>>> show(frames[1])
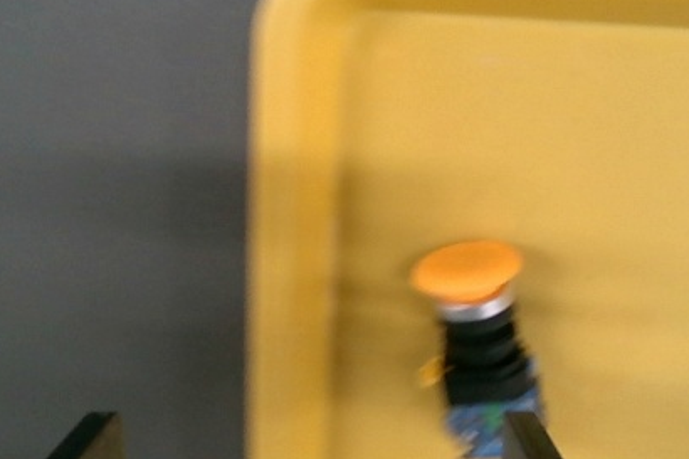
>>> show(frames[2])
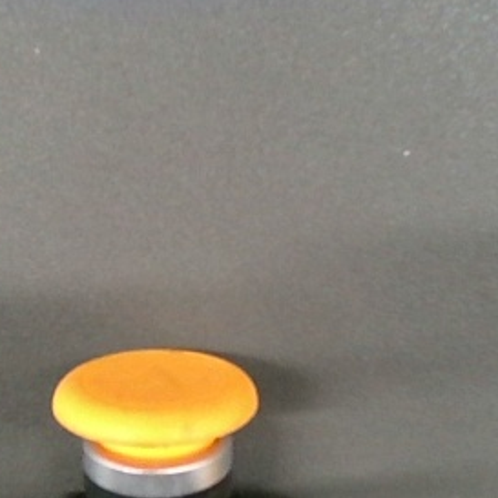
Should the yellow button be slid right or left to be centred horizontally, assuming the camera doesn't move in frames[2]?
Right

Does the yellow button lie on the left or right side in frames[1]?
Right

